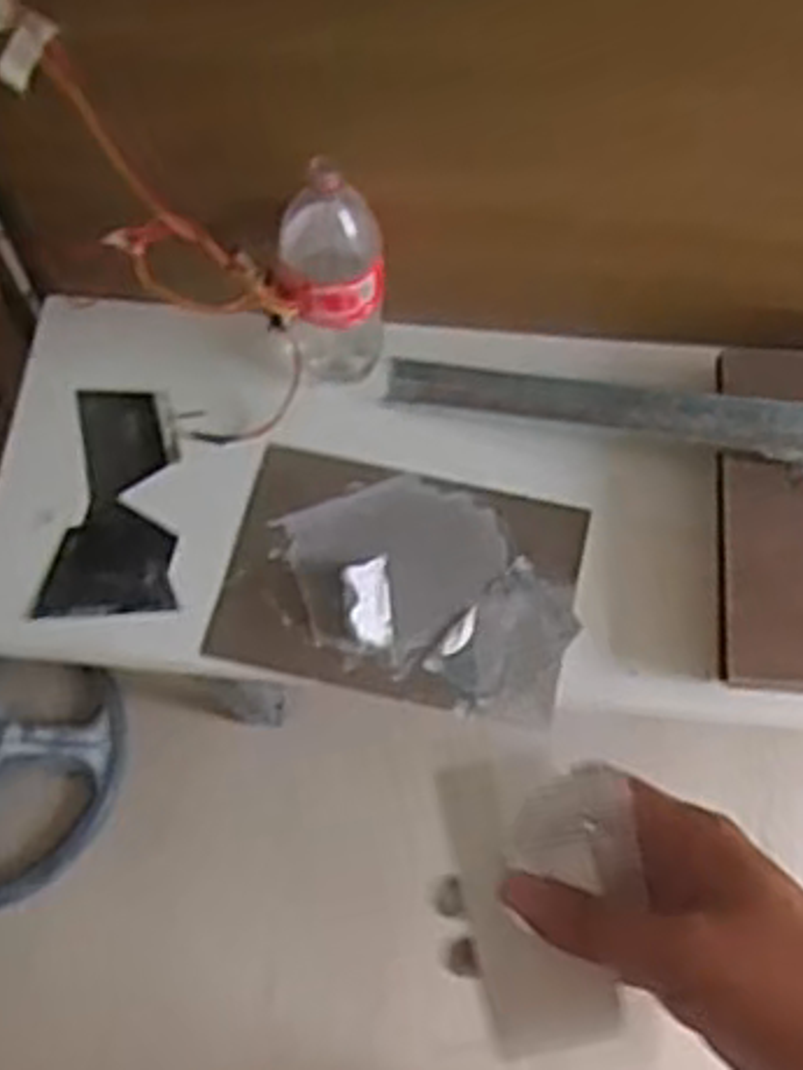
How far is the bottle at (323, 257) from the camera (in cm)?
123.9
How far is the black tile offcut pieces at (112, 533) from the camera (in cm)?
130.3
